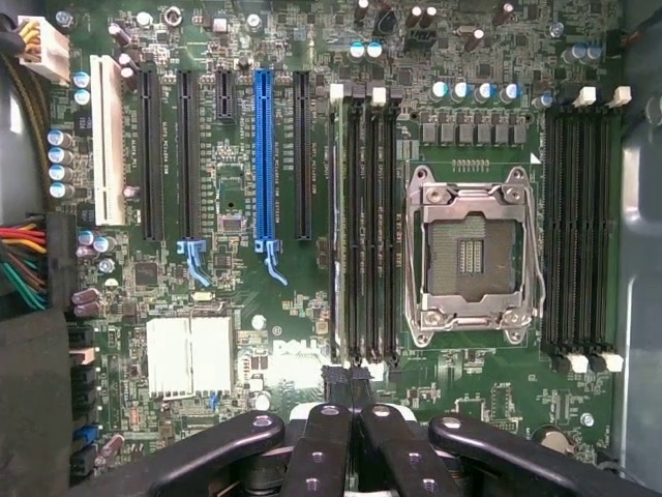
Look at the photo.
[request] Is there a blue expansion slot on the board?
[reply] Yes, there is a blue expansion slot on the board.
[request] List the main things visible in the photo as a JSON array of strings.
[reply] ["green motherboard", "CPU socket with metal frame", "memory slots", "blue expansion slot", "black expansion slots", "white expansion slot", "silver heatsink", "capacitors", "colored wires", "black gripper"]
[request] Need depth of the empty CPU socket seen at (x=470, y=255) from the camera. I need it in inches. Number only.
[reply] 9.2
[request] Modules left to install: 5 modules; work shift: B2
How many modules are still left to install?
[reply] 5 modules
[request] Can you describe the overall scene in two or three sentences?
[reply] A green Dell computer motherboard is seen from above, with a metal-framed CPU socket, banks of memory slots and several expansion slots. A black gripper reaches in from the bottom of the view. Bundles of colored wires run along the left side.
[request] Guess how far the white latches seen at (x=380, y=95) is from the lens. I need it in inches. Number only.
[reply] 8.3
